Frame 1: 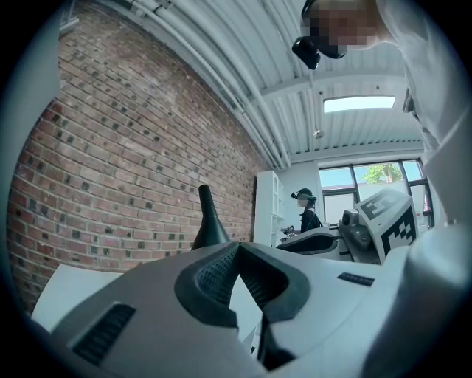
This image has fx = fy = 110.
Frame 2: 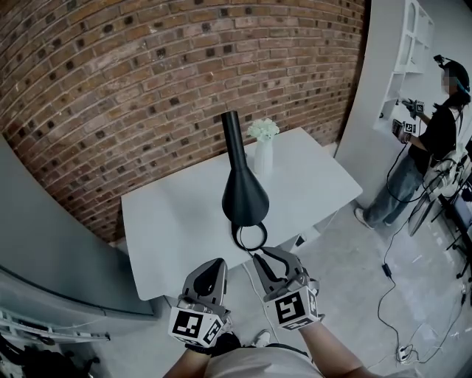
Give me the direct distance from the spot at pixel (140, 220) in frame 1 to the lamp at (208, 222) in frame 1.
A string stretched from the spot at pixel (140, 220) in frame 1 to the lamp at (208, 222) in frame 1 would measure 49.6 centimeters.

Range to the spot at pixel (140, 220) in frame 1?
By my estimate, the spot at pixel (140, 220) in frame 1 is 49.5 centimeters from the camera.

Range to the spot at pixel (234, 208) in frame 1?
The spot at pixel (234, 208) in frame 1 sits 125.8 centimeters from the camera.

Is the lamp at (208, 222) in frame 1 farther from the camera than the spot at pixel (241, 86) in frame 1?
no

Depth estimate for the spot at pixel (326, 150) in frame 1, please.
Relative to the camera, the spot at pixel (326, 150) in frame 1 sits at a depth of 223.8 centimeters.

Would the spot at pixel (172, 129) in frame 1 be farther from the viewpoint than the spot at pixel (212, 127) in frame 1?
no

